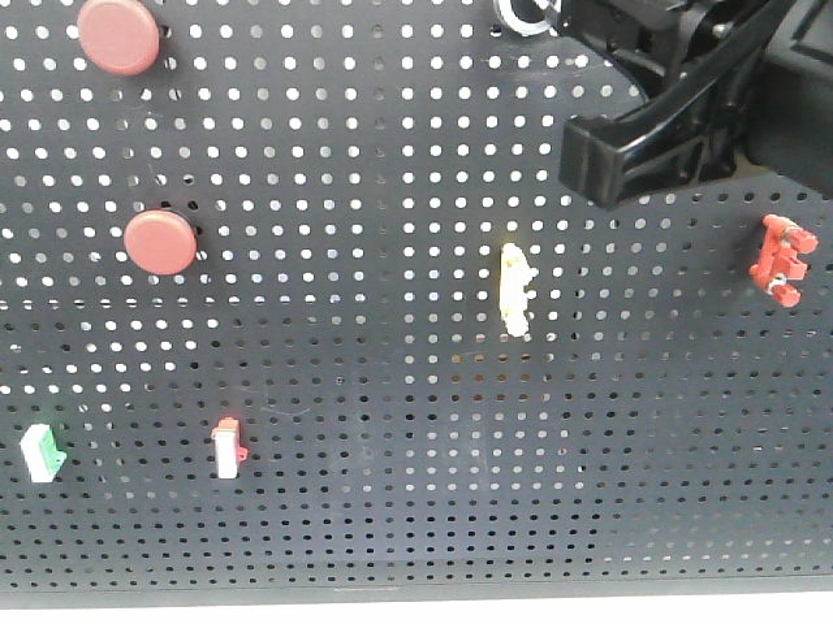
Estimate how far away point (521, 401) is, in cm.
44.6
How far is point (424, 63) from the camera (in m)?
0.348
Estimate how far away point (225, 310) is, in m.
0.408
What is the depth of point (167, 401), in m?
0.439
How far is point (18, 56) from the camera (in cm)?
34.0
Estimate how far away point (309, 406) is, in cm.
44.6
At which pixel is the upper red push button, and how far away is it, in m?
(120, 37), 0.317 m
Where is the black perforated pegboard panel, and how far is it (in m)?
(300, 298), 0.408 m
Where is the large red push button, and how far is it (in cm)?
(160, 242), 36.4 cm
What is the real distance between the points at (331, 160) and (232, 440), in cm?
20.3
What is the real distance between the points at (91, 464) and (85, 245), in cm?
17.0
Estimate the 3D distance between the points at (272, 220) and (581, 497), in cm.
30.6
